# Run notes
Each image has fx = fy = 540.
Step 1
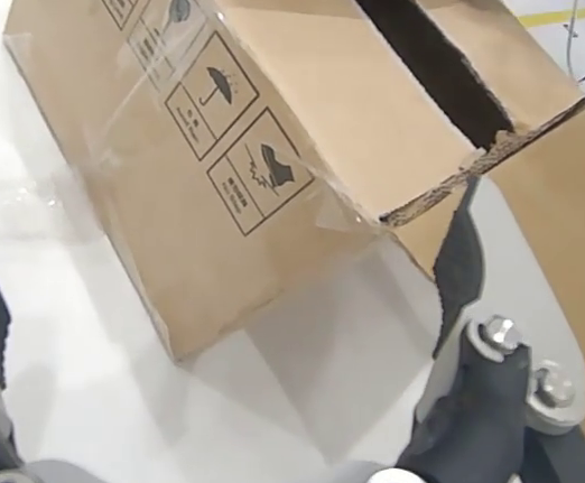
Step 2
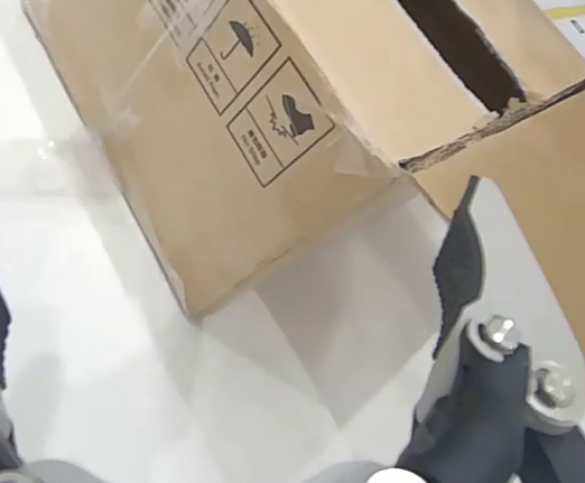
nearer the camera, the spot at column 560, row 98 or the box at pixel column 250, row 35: the box at pixel column 250, row 35
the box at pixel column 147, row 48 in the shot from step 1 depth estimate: 23 cm
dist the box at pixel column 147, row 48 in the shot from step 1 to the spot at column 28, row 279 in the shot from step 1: 14 cm
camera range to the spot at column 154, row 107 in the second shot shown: 26 cm
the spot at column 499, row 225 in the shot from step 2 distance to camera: 11 cm
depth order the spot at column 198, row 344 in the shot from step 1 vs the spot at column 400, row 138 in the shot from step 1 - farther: the spot at column 198, row 344 in the shot from step 1
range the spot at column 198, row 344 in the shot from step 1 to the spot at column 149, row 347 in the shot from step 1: 4 cm
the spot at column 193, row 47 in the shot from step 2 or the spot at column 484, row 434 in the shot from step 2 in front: the spot at column 484, row 434 in the shot from step 2
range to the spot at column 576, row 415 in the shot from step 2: 9 cm
